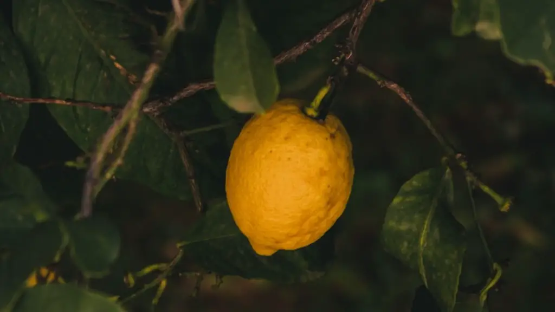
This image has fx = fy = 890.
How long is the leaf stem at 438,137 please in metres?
about 0.111 m
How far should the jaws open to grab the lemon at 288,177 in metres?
about 0.065 m
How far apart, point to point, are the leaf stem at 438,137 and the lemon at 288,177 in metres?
about 0.089 m
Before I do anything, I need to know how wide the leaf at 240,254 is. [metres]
about 0.044 m
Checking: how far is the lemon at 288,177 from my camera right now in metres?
about 0.449 m
